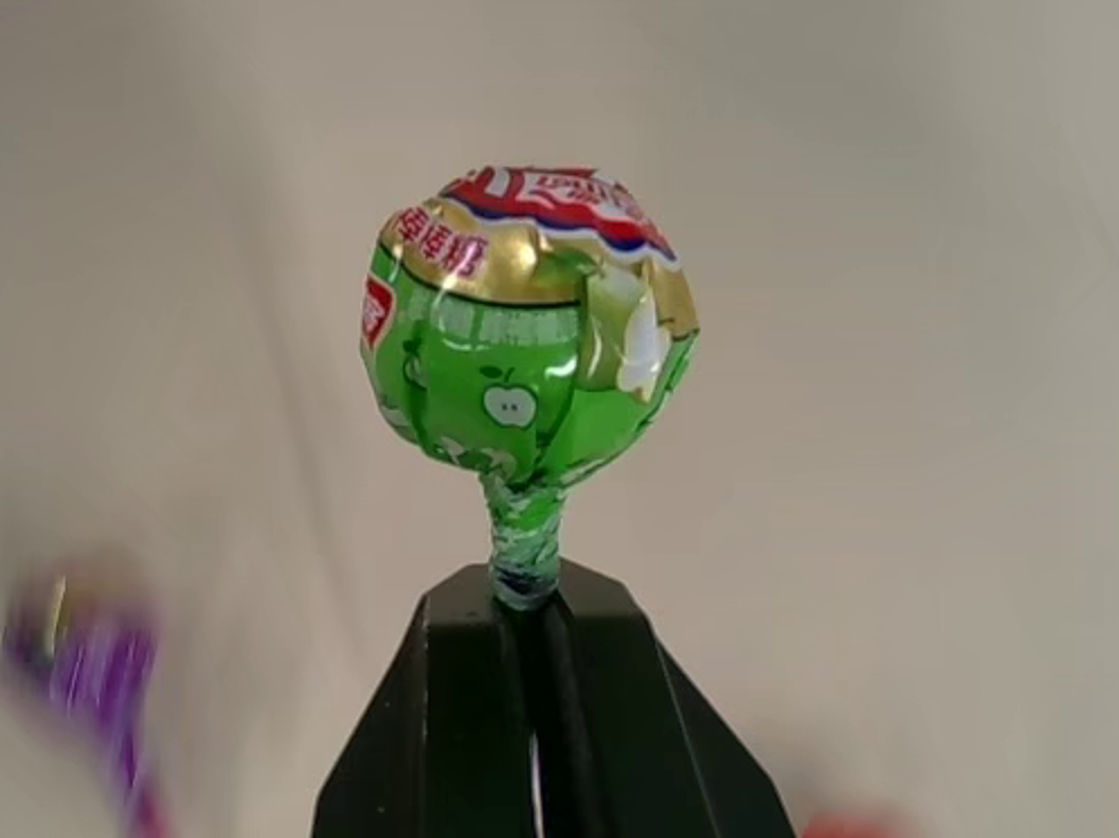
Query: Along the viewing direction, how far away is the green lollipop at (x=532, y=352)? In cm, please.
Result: 7.2 cm
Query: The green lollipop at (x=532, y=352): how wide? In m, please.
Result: 0.028 m
